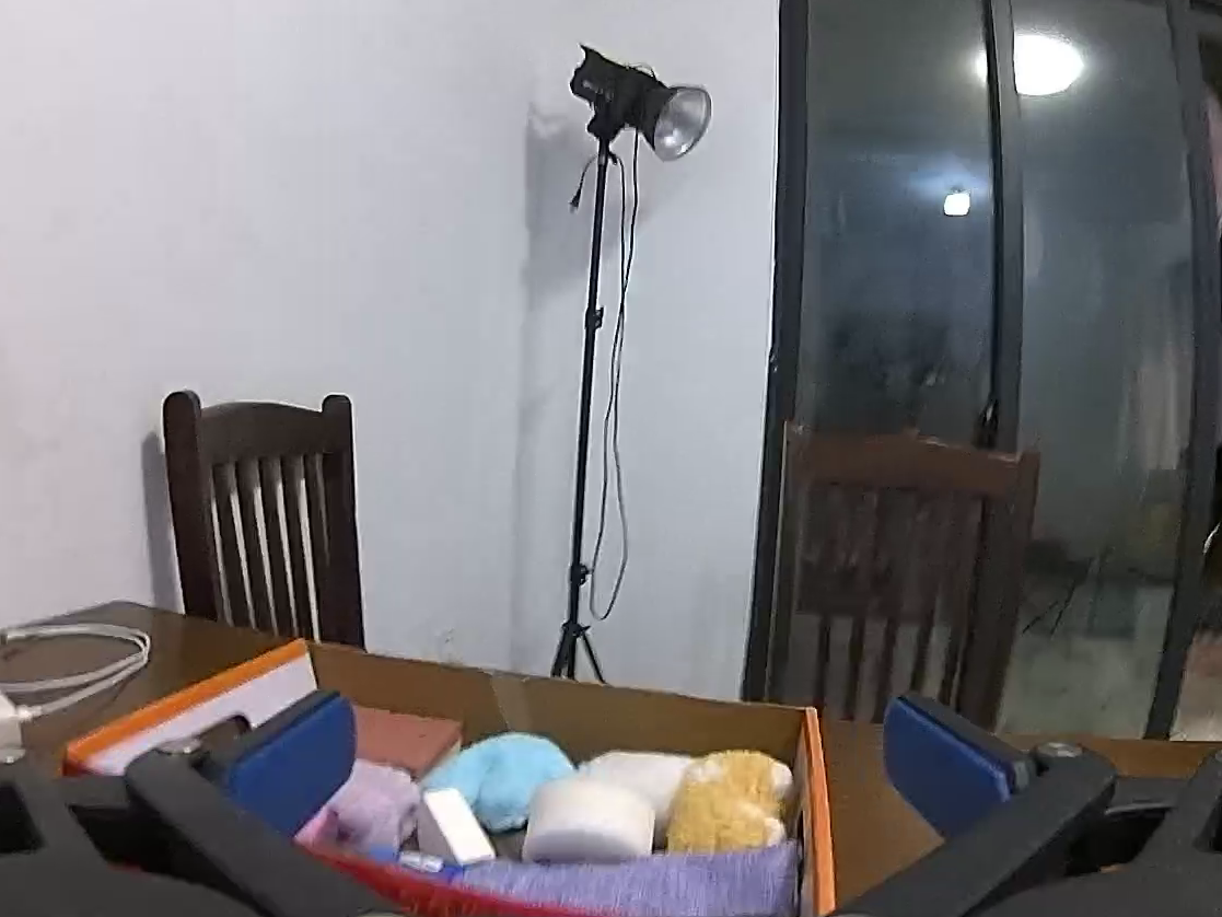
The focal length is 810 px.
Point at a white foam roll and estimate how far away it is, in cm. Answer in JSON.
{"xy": [580, 820], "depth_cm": 33.3}
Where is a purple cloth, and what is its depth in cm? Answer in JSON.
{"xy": [757, 880], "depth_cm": 29.7}
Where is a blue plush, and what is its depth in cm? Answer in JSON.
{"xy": [501, 770], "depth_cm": 39.7}
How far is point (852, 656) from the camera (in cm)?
119.6
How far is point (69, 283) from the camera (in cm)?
67.8
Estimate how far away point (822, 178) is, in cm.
192.0
